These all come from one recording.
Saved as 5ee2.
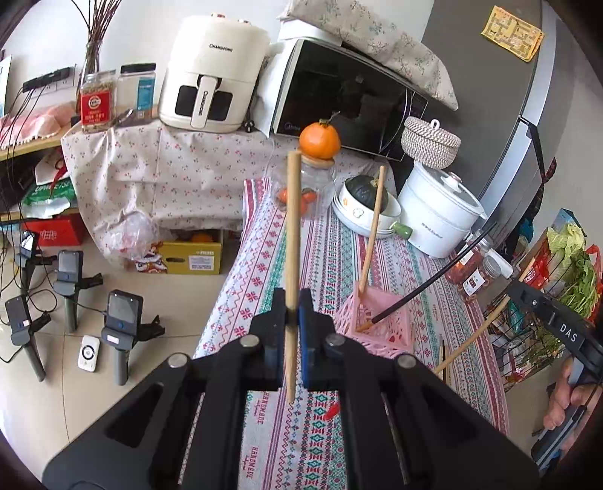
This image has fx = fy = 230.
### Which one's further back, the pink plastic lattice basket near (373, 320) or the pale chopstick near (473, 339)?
The pink plastic lattice basket

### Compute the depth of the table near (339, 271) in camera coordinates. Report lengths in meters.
0.402 meters

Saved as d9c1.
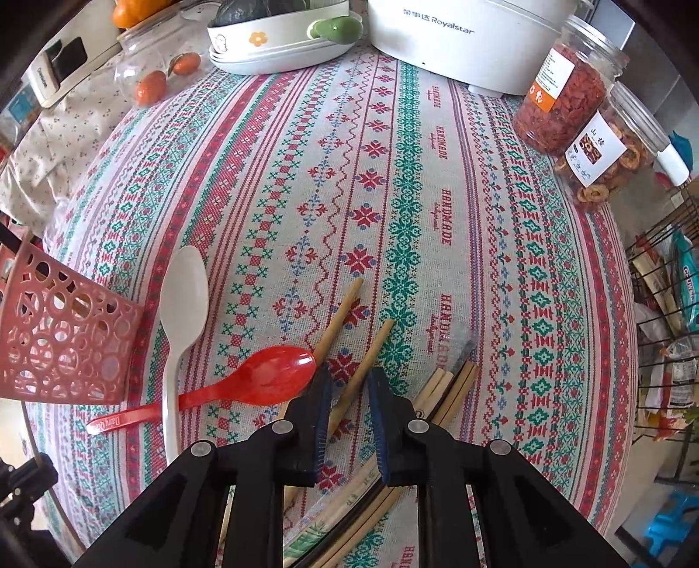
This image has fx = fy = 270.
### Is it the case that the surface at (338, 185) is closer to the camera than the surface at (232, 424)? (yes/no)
No

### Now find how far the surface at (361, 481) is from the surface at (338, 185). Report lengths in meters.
0.164 meters

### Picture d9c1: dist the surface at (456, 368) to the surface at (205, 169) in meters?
0.209 meters

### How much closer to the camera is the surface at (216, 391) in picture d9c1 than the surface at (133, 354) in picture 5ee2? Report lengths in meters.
0.297 meters

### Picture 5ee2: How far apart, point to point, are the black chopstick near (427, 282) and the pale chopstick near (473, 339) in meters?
0.092 meters

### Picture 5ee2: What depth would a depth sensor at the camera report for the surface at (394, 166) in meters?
0.786 meters

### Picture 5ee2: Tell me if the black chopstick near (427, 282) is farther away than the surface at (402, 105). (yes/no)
No

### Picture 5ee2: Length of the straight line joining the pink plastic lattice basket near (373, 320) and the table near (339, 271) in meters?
0.151 meters

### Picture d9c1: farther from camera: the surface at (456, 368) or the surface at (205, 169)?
The surface at (205, 169)

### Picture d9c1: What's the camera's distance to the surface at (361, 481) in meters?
0.109 meters

